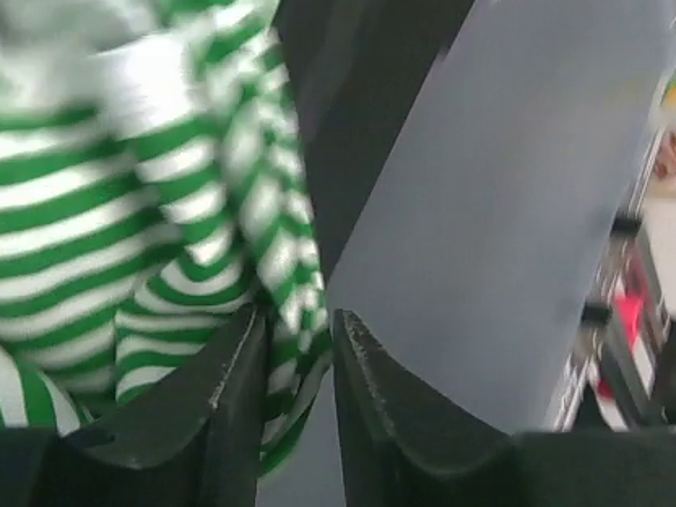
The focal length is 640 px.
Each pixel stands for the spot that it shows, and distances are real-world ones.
Going straight from the spot at pixel x=212, y=314 to the spot at pixel x=290, y=244 covers 2.6 centimeters.
Going straight from the spot at pixel x=532, y=192 to the spot at pixel x=420, y=324 covers 17.4 centimeters.
Going straight from the spot at pixel x=303, y=463 to the spot at pixel x=208, y=381 covers 25.3 centimeters.
The camera depth at the spot at pixel x=212, y=314 is 15.4 centimeters.
When the spot at pixel x=290, y=244 and the spot at pixel x=303, y=463 are compared by camera distance, the farther is the spot at pixel x=303, y=463.
The depth of the spot at pixel x=420, y=324 is 40.6 centimeters.
The photo places the spot at pixel x=532, y=192 at a depth of 51.2 centimeters.
Depth-wise, of the spot at pixel x=208, y=381 and the spot at pixel x=125, y=103, the nearer is the spot at pixel x=208, y=381.
